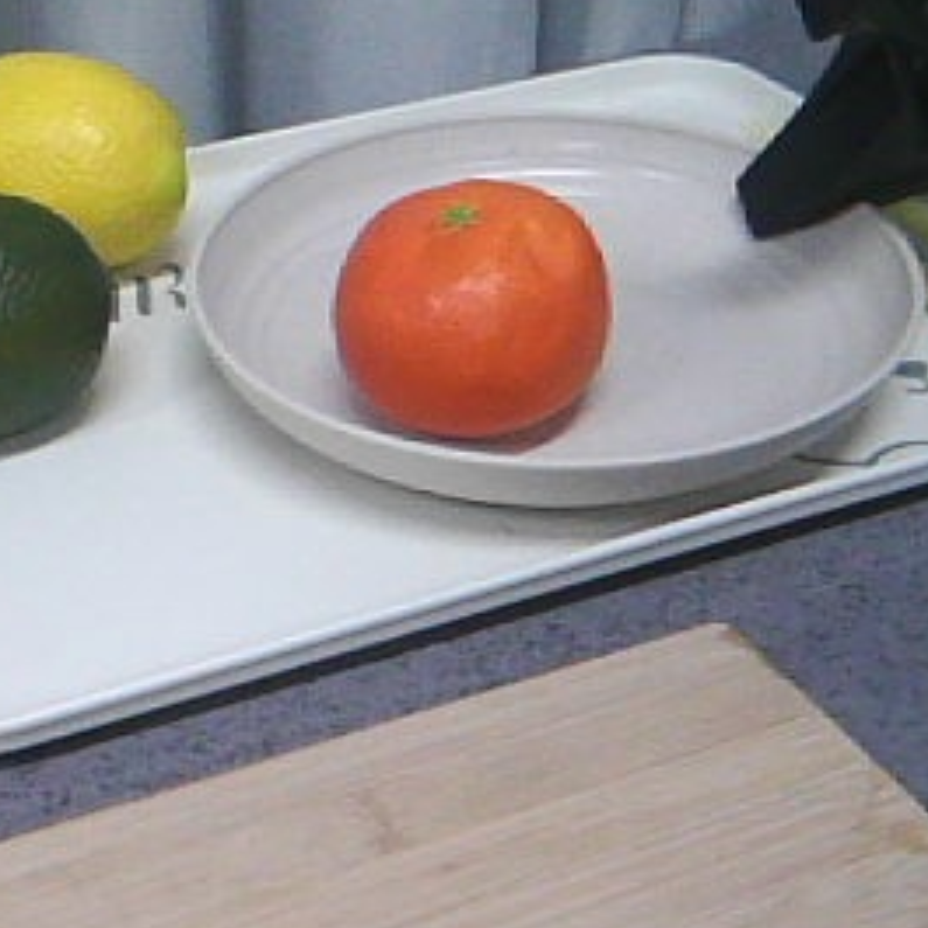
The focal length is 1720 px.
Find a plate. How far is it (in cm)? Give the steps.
Location: (751, 341)
Edges: (197, 311), (919, 311)
Size in the image = 919 − 197 = 722 px
Actual size ≈ 19.6 cm
Depth = focal length × actual size ÷ size in the image = 1720 × 19.6 ÷ 722 = 46.7 cm
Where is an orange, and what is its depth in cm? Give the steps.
Location: (471, 288)
Edges: (334, 308), (611, 308)
Size in the image = 611 − 334 = 277 px
Actual size ≈ 7.1 cm
Depth = focal length × actual size ÷ size in the image = 1720 × 7.1 ÷ 277 = 44.1 cm
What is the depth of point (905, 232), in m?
0.528
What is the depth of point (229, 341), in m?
0.500
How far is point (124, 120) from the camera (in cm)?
50.5
